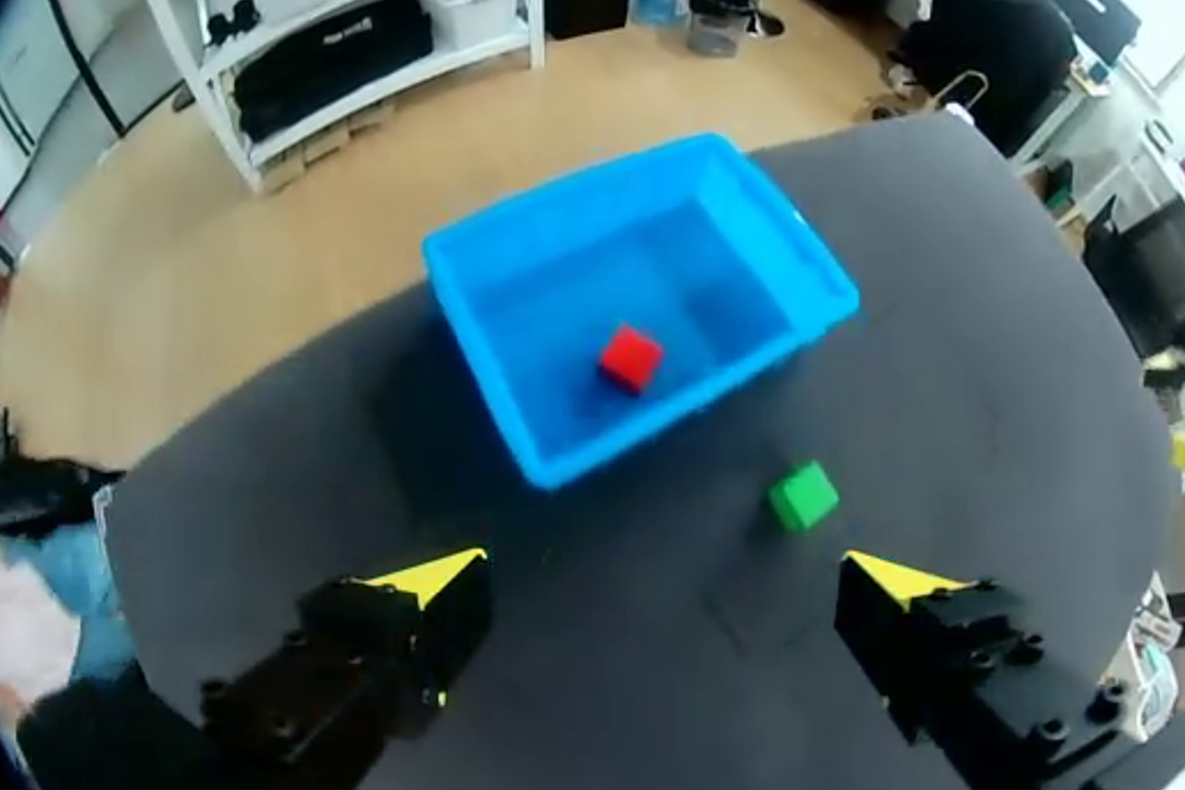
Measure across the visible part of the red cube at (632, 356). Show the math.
Physical span ≈ 3.4 cm
Opposite edges: (618, 382), (645, 334)
Apparent span = √((645 - 618)² + (382 - 334)²) = 55 px
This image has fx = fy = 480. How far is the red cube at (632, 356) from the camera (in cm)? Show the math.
Distance = focal length · physical span / apparent span = 480 · 3.4 / 55 = 29.7 cm
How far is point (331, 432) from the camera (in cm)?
28.0
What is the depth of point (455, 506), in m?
0.28
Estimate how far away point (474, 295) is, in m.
0.31
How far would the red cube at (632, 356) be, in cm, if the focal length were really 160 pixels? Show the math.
Distance = focal length · physical span / apparent span = 160 · 3.4 / 55 = 9.9 cm
